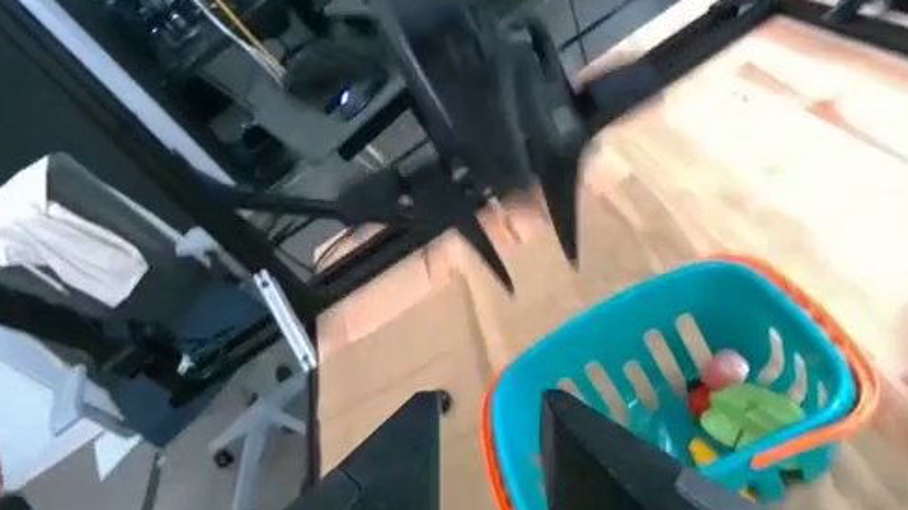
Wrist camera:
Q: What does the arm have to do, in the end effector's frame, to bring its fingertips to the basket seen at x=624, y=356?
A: Right by 0.136m, down by 0.150m, forward by 0.348m.
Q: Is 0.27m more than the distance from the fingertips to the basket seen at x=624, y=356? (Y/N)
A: N.
